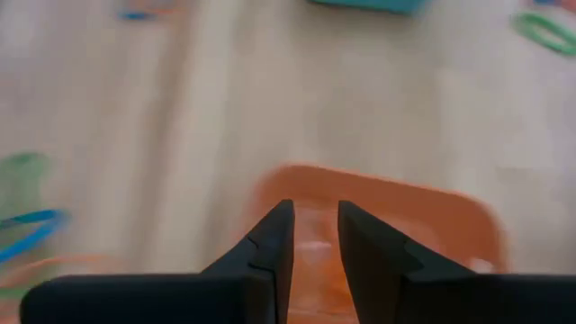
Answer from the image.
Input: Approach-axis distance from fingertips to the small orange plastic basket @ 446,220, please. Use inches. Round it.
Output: 3 in
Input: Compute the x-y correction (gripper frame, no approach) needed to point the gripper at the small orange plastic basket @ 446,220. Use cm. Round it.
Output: right by 10 cm; down by 5 cm
